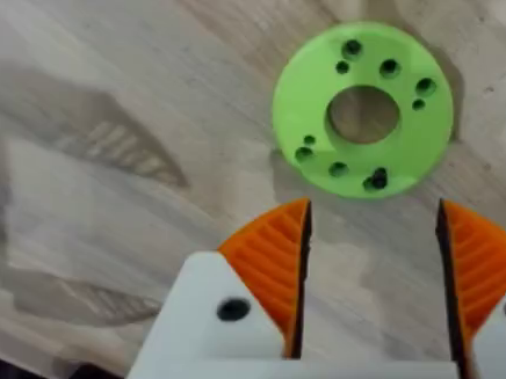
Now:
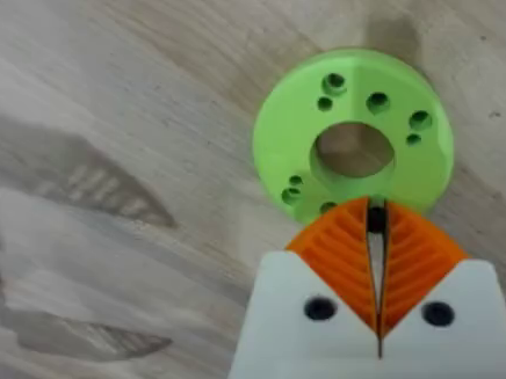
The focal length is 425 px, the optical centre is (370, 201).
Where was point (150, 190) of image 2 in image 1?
[167, 149]
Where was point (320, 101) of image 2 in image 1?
[339, 64]
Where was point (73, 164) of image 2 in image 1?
[96, 119]
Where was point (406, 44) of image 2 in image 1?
[416, 20]
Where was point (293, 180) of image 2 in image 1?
[307, 139]
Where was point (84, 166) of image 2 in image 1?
[106, 122]
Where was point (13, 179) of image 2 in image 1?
[34, 132]
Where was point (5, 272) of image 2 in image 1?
[11, 230]
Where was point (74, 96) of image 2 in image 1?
[106, 53]
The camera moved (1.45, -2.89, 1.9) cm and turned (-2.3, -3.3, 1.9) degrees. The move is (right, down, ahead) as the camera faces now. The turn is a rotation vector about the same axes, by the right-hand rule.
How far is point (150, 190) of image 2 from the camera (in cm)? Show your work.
Same point in image 1: (167, 149)
Lens distortion: small
Corrected for the turn = (167, 149) rotated by (2.3, 3.3, -1.9) degrees = (193, 139)
Parallax in y = 139 − 190 = -51 px
Pixels from centre = 139 − 201 = -62 px
Depth = (focal length × move down − pixels from centre × move ahead) ÷ parallax = (425 × (-2.89) − (-62) × 1.9) ÷ (-51) = (-1228.25 − (-117.8)) ÷ (-51) = -1110.45 ÷ (-51) = 21.8 cm
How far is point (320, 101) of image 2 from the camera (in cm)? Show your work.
Same point in image 1: (339, 64)
Lens distortion: small
Corrected for the turn = (339, 64) rotated by (2.3, 3.3, -1.9) degrees = (358, 46)
Parallax in y = 46 − 101 = -55 px
Pixels from centre = 46 − 201 = -155 px
Depth = (focal length × move down − pixels from centre × move ahead) ÷ parallax = (425 × (-2.89) − (-155) × 1.9) ÷ (-55) = (-1228.25 − (-294.5)) ÷ (-55) = -933.75 ÷ (-55) = 17.0 cm
